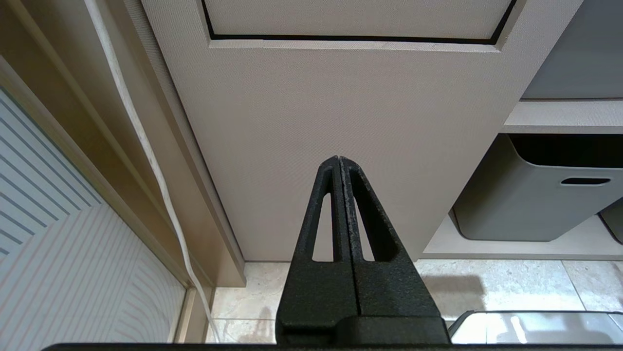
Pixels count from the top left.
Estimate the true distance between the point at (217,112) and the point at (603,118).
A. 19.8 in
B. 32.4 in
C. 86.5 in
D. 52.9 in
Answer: A
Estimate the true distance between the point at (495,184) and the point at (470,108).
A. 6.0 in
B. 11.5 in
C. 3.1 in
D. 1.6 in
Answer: B
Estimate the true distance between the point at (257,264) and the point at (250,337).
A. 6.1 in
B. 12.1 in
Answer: A
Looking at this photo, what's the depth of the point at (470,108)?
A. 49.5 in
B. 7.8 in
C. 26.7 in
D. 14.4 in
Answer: D
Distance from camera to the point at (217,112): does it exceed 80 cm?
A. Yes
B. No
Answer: B
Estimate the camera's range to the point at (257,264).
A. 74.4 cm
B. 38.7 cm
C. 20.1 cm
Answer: A
